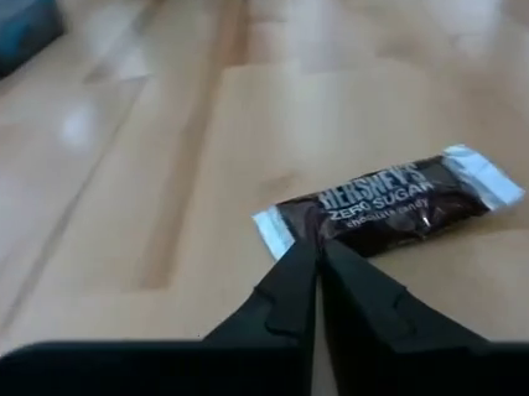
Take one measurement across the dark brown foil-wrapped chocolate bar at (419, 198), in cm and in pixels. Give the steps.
Real span ≈ 7.5 cm
Edge pixels: (269, 247), (502, 172)
Apparent span = √((502 − 269)² + (247 − 172)²) = 245 px
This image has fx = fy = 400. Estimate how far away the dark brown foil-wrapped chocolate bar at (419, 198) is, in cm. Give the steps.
Depth = focal length × real span ÷ apparent span = 400 × 7.5 ÷ 245 = 12.2 cm
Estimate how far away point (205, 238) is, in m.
0.12
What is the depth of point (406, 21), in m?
0.24
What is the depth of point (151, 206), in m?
0.14
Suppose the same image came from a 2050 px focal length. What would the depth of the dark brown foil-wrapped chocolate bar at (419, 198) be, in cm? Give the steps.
Depth = focal length × real span ÷ apparent span = 2050 × 7.5 ÷ 245 = 62.8 cm
